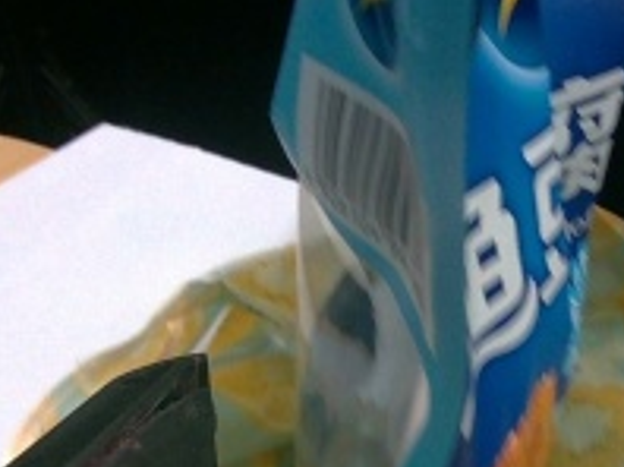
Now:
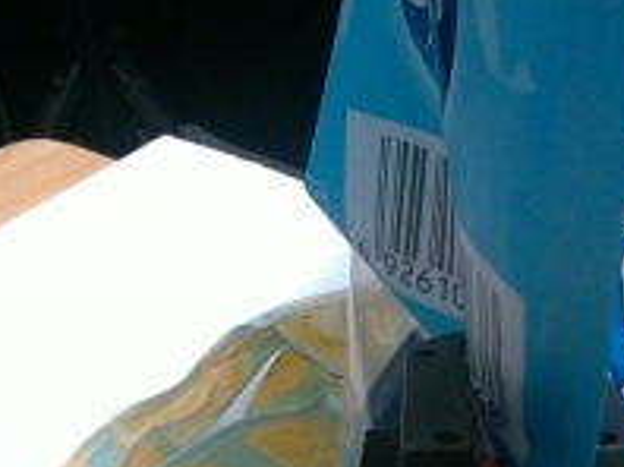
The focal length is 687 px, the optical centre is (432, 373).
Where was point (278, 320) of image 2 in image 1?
[226, 276]
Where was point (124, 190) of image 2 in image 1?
[66, 176]
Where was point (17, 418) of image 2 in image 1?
out of view
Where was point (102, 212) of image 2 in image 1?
[48, 198]
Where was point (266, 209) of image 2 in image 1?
[207, 190]
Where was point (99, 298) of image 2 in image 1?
[51, 276]
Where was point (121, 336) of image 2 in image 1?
[76, 309]
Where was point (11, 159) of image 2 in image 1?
out of view
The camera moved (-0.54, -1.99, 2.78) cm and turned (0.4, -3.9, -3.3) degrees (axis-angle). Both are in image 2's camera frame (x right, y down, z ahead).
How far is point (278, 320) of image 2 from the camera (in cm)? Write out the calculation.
Match in image 1: (226, 276)
Lens distortion: small
Corrected for the turn = (226, 276) rotated by (-0.4, 3.9, 3.3) degrees = (282, 272)
Shift in y = 272 - 320 = -48 px
Pixels from centre = 272 - 373 = -101 px
Depth = (focal length * move down - pixels from centre * move ahead) / shift = (687 * (-1.99) - (-101) * 2.78) / (-48) = (-1367.13 - (-280.78)) / (-48) = -1086.35 / (-48) = 22.6 cm
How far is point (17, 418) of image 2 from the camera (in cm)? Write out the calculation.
Match in image 1: out of view, so can't triangulate
Estimated depth ~ 25.5 cm
